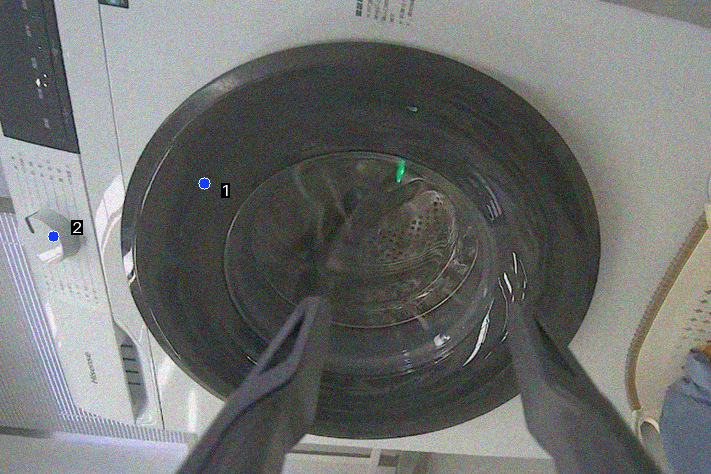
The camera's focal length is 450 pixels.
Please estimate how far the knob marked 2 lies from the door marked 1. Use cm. 18.5 cm.
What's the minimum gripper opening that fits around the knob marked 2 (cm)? 5.0 cm.
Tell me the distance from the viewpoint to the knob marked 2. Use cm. 43.6 cm.
